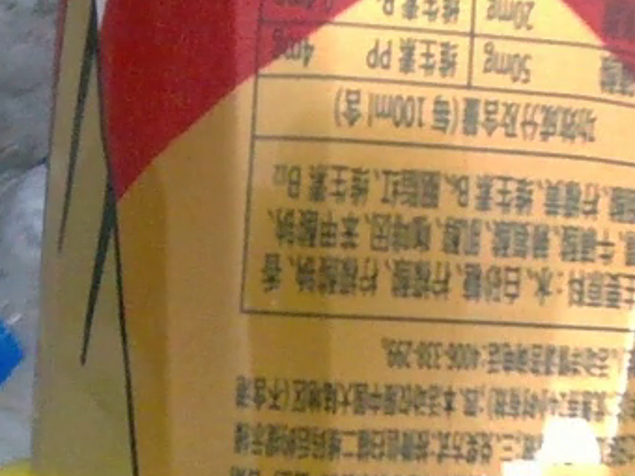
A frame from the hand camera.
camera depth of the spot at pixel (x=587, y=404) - 5.3 cm
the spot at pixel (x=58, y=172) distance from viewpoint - 6.0 cm
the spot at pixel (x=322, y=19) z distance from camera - 5.1 cm
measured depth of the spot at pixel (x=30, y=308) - 27.8 cm
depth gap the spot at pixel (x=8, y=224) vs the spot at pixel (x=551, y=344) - 23.4 cm
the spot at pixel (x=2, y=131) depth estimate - 30.6 cm
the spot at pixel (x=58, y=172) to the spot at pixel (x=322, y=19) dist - 2.5 cm
